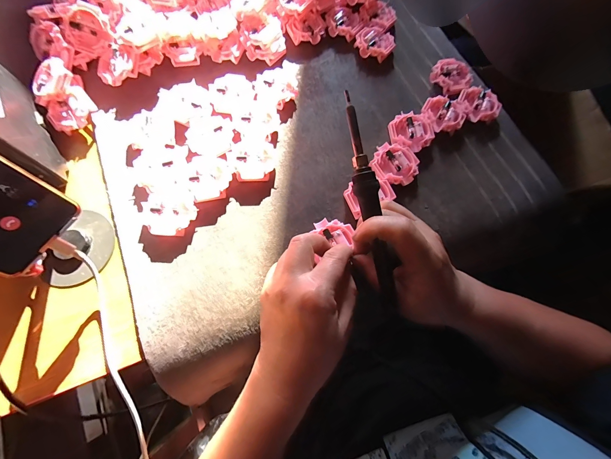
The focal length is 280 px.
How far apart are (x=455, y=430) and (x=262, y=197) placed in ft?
1.037

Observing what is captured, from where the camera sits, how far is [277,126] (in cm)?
33.7

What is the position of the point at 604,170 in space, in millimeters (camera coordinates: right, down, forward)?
(662, -131, 610)

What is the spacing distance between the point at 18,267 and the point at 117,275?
73mm

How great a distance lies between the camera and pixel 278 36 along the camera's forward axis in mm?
369

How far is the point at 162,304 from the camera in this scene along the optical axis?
27.0 cm

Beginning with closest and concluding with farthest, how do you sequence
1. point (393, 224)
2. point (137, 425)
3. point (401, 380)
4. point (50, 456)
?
point (393, 224)
point (137, 425)
point (401, 380)
point (50, 456)

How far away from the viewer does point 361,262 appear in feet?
0.842

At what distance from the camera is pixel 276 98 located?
13.62 inches

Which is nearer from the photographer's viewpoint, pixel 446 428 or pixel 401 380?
pixel 446 428

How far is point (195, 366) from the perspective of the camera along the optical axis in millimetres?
266

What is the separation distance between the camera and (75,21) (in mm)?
332

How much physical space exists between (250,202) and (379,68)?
10.62 inches

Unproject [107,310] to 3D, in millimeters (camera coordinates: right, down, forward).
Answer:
(-192, 79, 268)

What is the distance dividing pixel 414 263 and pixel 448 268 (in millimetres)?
33

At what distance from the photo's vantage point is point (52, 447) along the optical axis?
0.451 metres

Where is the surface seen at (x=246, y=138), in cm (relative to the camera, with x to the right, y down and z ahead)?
(-7.0, -10.6, 32.3)

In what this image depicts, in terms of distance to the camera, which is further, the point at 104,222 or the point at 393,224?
the point at 104,222

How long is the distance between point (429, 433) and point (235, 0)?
0.572 meters

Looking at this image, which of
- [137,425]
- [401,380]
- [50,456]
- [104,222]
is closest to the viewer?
[137,425]

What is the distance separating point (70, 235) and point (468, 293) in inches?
15.78

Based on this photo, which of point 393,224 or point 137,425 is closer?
point 393,224

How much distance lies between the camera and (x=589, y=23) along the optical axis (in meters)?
0.519
